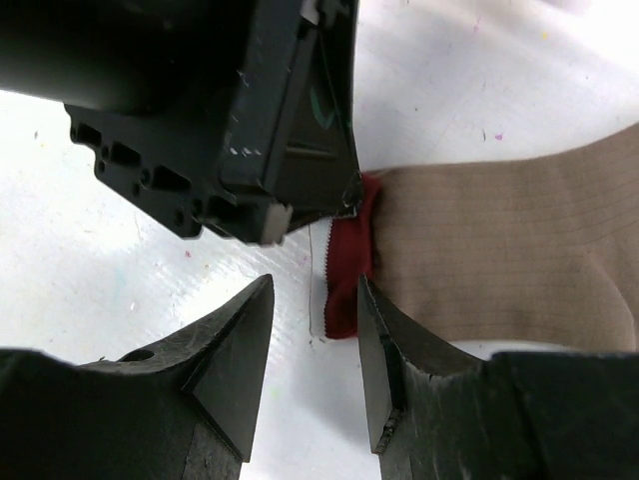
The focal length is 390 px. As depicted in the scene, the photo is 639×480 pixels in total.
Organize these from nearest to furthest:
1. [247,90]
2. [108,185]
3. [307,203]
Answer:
[247,90] < [108,185] < [307,203]

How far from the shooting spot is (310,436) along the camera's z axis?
0.180 m

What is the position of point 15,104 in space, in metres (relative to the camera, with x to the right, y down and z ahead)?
(-0.168, -0.072, 0.209)

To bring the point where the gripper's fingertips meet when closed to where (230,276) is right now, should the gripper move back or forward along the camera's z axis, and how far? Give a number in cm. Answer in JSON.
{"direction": "forward", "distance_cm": 4.1}

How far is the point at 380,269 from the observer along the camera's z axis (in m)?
0.182

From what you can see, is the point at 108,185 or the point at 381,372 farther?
the point at 108,185

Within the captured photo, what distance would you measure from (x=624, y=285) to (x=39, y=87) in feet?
0.704

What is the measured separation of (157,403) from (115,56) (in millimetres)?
54

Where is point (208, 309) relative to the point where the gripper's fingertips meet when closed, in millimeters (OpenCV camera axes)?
(-53, 16, 41)

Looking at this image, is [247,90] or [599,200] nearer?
[247,90]

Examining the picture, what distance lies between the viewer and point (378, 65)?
0.631 feet

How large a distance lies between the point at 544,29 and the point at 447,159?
78 millimetres

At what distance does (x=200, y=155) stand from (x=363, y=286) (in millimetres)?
75

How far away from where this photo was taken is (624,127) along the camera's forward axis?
0.179 metres

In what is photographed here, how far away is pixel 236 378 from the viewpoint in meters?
0.094

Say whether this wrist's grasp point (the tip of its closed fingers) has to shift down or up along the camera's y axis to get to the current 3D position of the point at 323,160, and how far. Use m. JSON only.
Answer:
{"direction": "up", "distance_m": 0.045}

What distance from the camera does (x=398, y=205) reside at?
0.185 metres

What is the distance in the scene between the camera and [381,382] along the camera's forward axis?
0.268ft

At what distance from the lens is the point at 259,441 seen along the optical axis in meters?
0.182

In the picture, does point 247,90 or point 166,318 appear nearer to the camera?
point 247,90

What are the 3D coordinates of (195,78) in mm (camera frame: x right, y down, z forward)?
(-25, -31, 75)

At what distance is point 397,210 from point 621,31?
0.134 m

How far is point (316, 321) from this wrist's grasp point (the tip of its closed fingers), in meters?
0.041

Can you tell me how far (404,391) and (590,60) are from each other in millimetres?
198

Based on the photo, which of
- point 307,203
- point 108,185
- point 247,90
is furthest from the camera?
point 307,203

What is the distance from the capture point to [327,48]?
0.368 ft

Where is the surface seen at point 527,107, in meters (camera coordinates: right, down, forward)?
(0.094, -0.061, 0.184)
